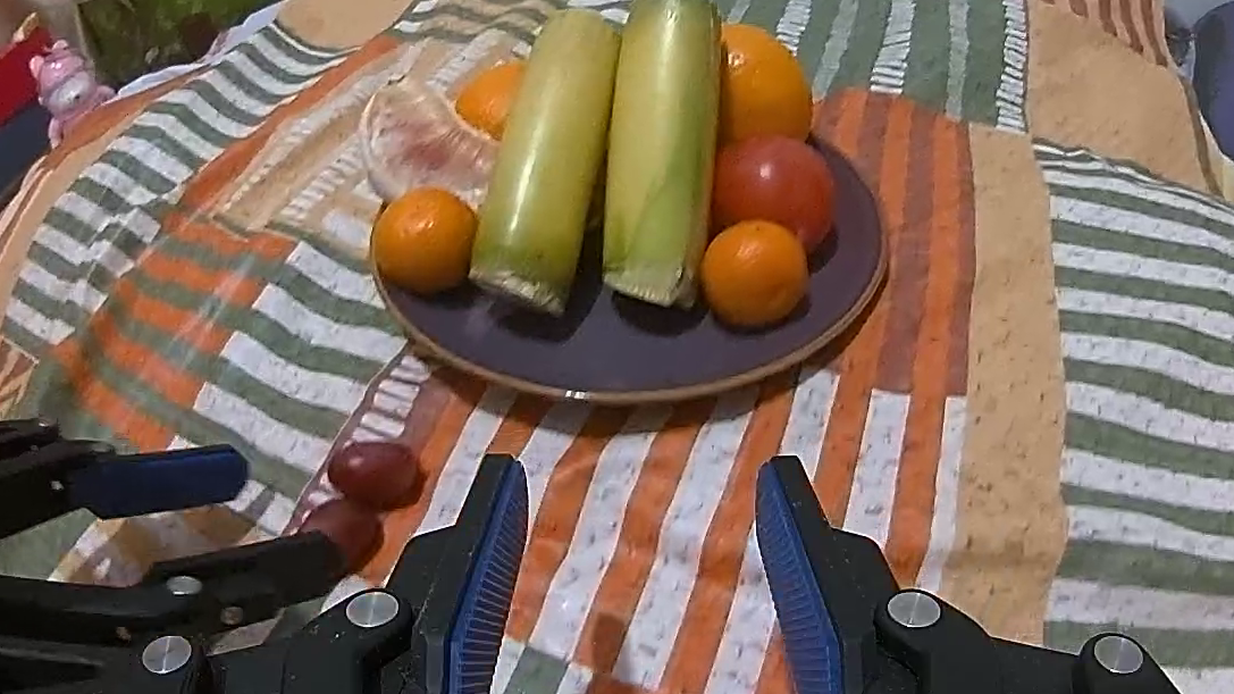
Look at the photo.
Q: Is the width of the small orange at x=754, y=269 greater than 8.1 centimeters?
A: no
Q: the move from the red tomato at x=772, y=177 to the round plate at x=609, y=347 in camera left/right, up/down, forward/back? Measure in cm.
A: left by 5.5 centimeters, down by 5.7 centimeters, back by 0.5 centimeters
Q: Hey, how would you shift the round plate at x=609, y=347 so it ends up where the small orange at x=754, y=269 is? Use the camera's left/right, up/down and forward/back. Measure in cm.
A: right by 4.5 centimeters, up by 2.4 centimeters, back by 1.3 centimeters
